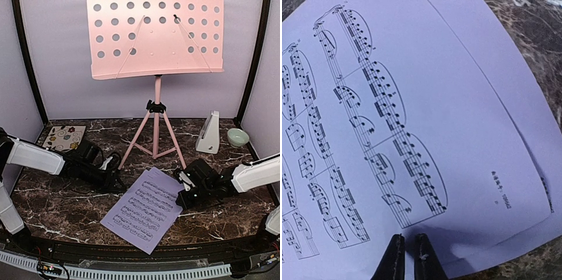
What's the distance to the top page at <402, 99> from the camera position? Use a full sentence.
The picture puts the top page at <402, 99> at a depth of 10.0 centimeters.
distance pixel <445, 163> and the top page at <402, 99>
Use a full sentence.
The Euclidean distance from pixel <445, 163> to the top page at <402, 99> measures 3.8 centimeters.
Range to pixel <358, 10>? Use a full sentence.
Pixel <358, 10> appears at a camera distance of 10.9 centimeters.
